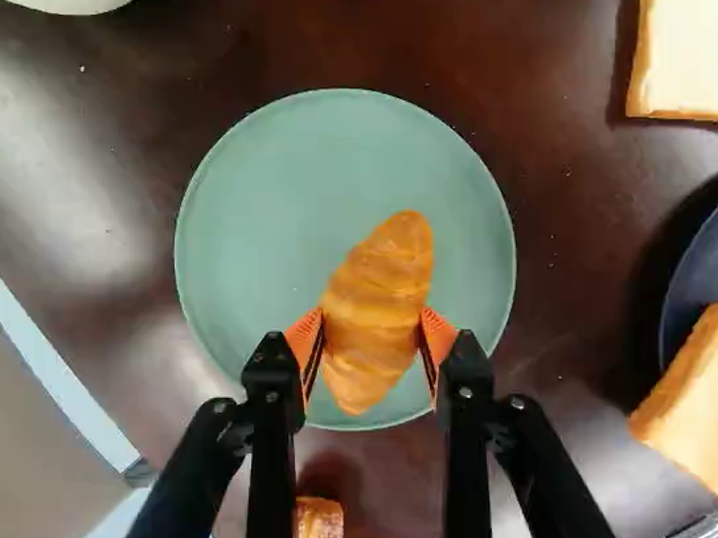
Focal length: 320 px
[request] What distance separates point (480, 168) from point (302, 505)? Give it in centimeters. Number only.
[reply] 30.2
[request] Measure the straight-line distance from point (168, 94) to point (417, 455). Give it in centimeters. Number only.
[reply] 35.0
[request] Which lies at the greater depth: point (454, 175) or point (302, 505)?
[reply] point (302, 505)
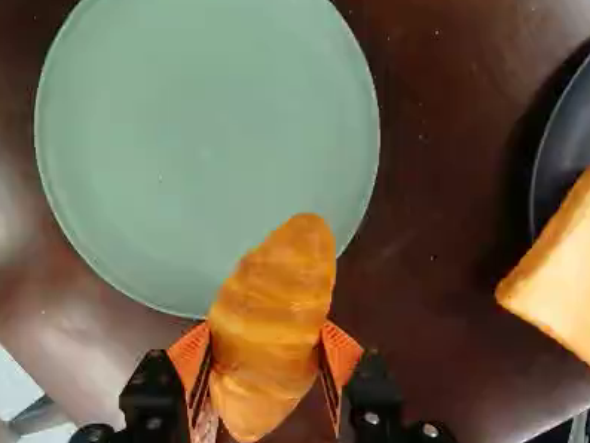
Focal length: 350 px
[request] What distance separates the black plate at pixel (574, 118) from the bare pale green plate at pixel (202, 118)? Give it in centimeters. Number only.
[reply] 25.0
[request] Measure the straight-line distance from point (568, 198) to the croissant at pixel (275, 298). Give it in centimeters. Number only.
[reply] 22.0
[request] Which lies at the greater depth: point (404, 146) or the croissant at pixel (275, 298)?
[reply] point (404, 146)
